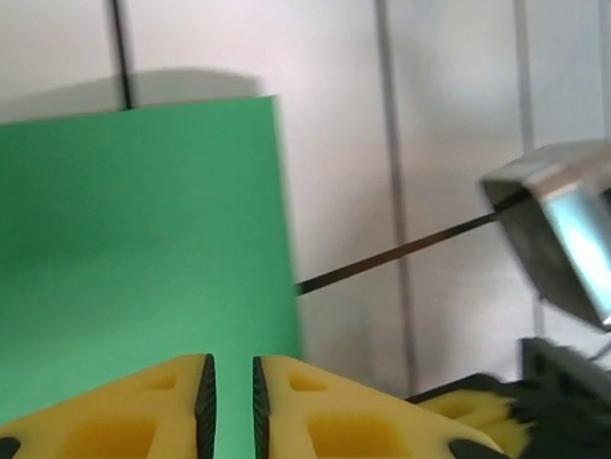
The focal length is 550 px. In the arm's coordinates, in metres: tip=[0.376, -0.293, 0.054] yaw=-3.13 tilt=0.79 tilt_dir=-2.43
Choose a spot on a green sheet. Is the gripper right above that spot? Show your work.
Green sheet: pixel (81, 250)
Going straight down, the gripper lands at: (118, 327)
Gap right in the picture ≈ -0.009 m
Gap up in the picture ≈ 0.019 m
Picture right, in the arm's axes = (cos(yaw), sin(yaw)) = (cos(-3.13), sin(-3.13)) = (-1.000, -0.012)
Picture up, in the arm's axes = (-sin(yaw), cos(yaw)) = (0.012, -1.000)
Move = gap right * picture right + gap up * picture up = -0.009 * (-1.000, -0.012) + 0.019 * (0.012, -1.000) = (0.009, -0.019) m
Target = tip + move = (0.376, -0.293) + (0.009, -0.019) = (0.385, -0.312) m
Length of the move = sqrt(0.009^2 + (-0.019)^2) = 0.021 m
Lined up (within 0.02 m)? 0.021 >= 0.02, so no
